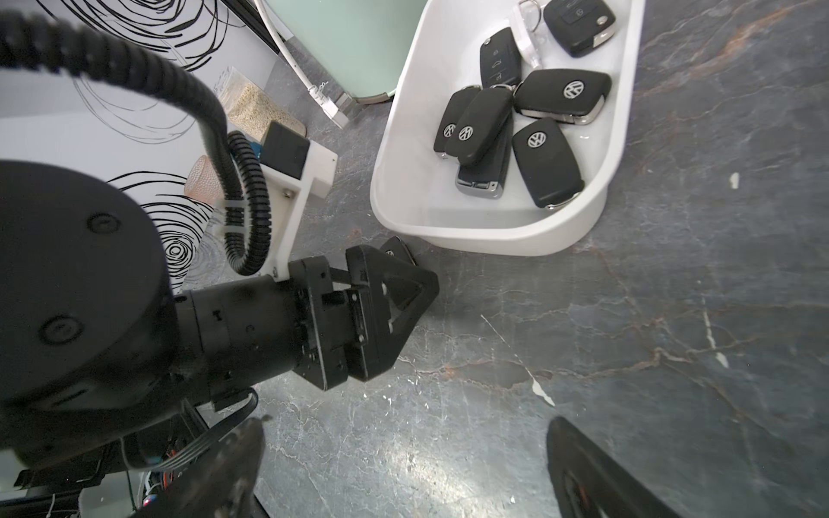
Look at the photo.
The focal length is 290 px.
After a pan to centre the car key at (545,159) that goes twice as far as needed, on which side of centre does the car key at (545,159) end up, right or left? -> left
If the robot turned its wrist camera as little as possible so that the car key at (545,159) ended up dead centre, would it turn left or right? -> right
